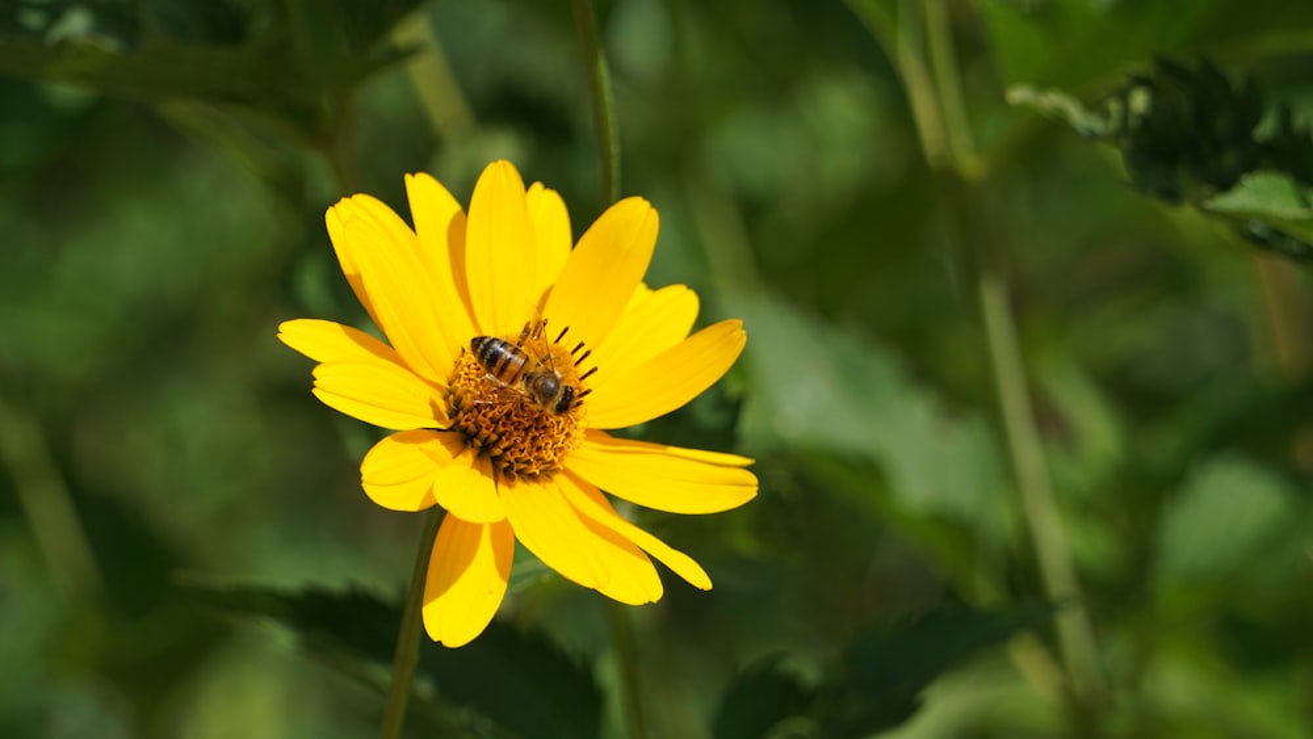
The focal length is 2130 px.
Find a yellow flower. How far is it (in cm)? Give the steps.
Pixel: (519, 386)
Endpoints: (408, 177), (657, 599)
Size in pixels = sqrt((657 - 408)**2 + (599 - 177)**2) = 490 px
Real size ~ 5.6 cm
Distance from the camera = focal length * real size / size in pixels = 2130 * 5.6 / 490 = 24.3 cm
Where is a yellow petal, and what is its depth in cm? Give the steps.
Pixel: (663, 474)
Endpoints: (569, 457), (755, 491)
Size in pixels = sqrt((755 - 569)**2 + (491 - 457)**2) = 189 px
Real size ~ 2.2 cm
Distance from the camera = focal length * real size / size in pixels = 2130 * 2.2 / 189 = 24.8 cm
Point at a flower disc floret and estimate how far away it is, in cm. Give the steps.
Pixel: (516, 414)
Endpoints: (452, 374), (573, 449)
Size in pixels = sqrt((573 - 452)**2 + (449 - 374)**2) = 142 px
Real size ~ 1.7 cm
Distance from the camera = focal length * real size / size in pixels = 2130 * 1.7 / 142 = 25.5 cm
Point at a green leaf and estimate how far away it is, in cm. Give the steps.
Pixel: (864, 415)
Endpoints: (738, 313), (1001, 507)
Size in pixels = sqrt((1001 - 738)**2 + (507 - 313)**2) = 327 px
Real size ~ 5.0 cm
Distance from the camera = focal length * real size / size in pixels = 2130 * 5.0 / 327 = 32.6 cm
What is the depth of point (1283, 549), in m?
0.32
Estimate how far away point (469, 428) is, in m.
0.25
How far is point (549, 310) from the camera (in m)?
0.26
